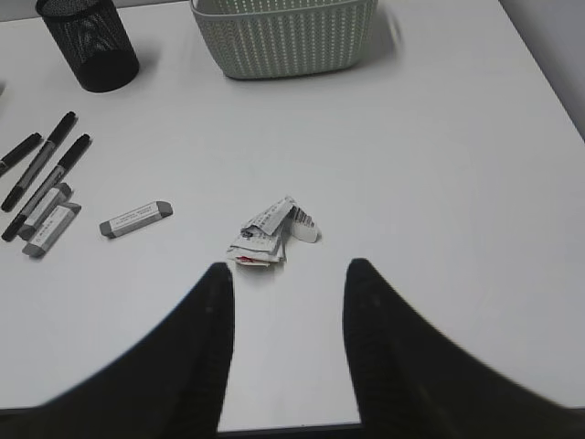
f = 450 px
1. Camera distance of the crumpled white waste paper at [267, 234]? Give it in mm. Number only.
355
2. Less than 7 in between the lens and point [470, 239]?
No
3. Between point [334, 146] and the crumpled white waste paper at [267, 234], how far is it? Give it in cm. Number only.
12.7
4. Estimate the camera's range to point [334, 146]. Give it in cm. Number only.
43.3
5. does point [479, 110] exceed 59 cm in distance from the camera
No
